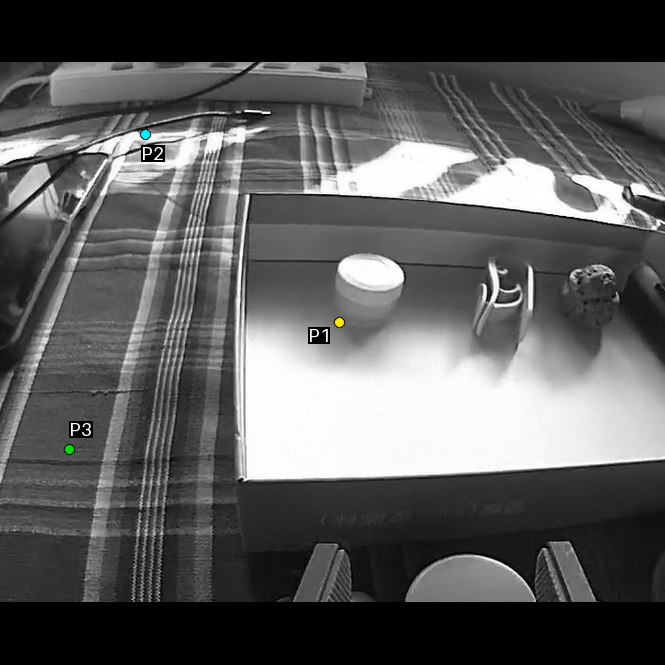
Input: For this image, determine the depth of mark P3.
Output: 18.3 centimetres
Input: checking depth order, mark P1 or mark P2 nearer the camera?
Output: mark P1
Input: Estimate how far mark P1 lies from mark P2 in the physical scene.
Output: 23.1 centimetres
